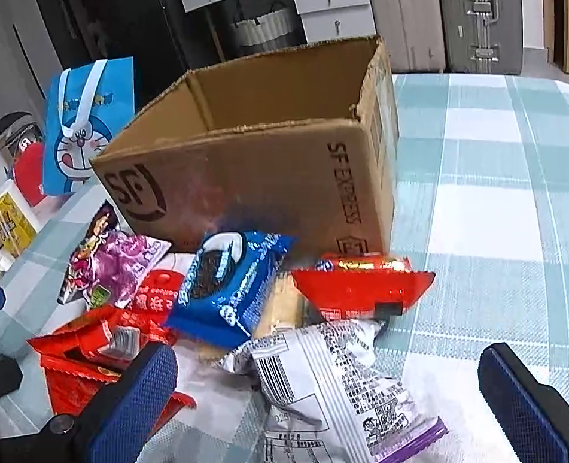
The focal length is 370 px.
- From the camera, how far is point 71,218 (centimetres)? Roughly is fine. Don't use digits.
- forty-eight centimetres
- Of point 177,54 and point 118,438, is the latter farther from the camera?
- no
- How do point 160,14 and point 236,13 compare, which is closer to the camera?
- point 160,14
- Depth of point 191,275 from the viewer (centimetres)? Roughly is fine. Don't use digits.
- twenty-three centimetres
- At what distance from the camera does point 166,30 appear (centimetres)? Roughly is fine. Don't use digits.
- two hundred twenty-three centimetres
